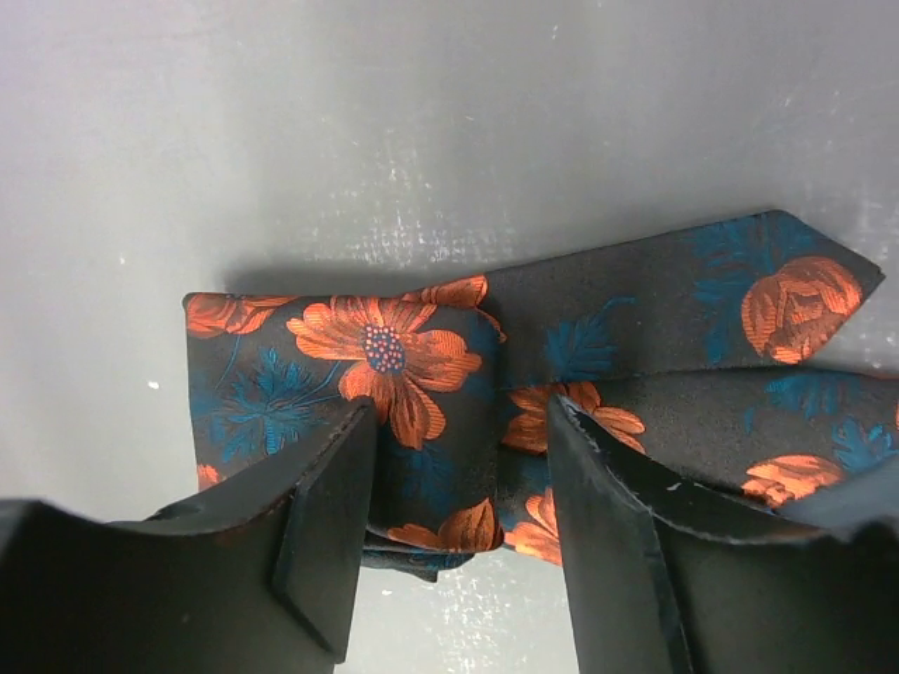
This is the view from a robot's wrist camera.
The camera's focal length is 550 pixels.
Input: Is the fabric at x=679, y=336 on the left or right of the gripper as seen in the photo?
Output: right
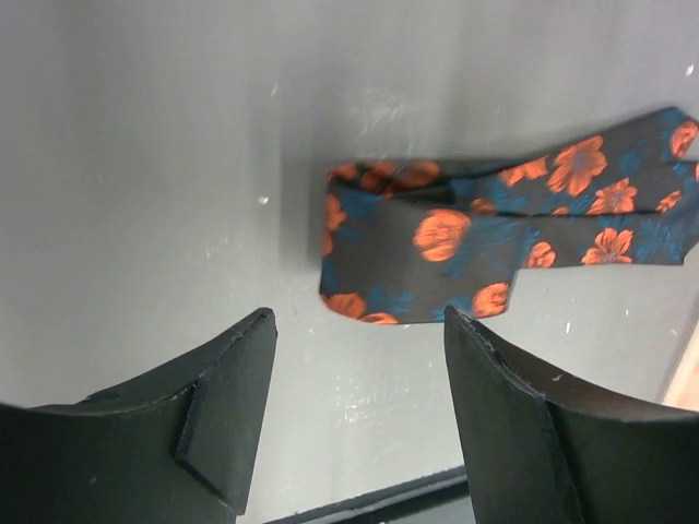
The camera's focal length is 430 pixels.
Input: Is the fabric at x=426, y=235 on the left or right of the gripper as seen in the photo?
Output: right
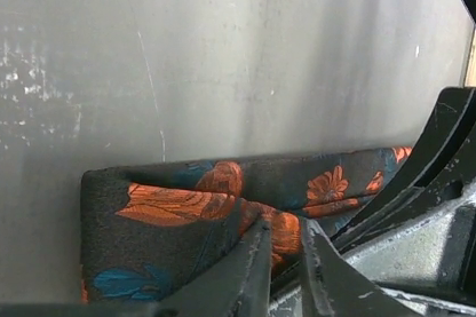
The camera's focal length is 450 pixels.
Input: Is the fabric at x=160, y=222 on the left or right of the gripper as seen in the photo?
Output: left
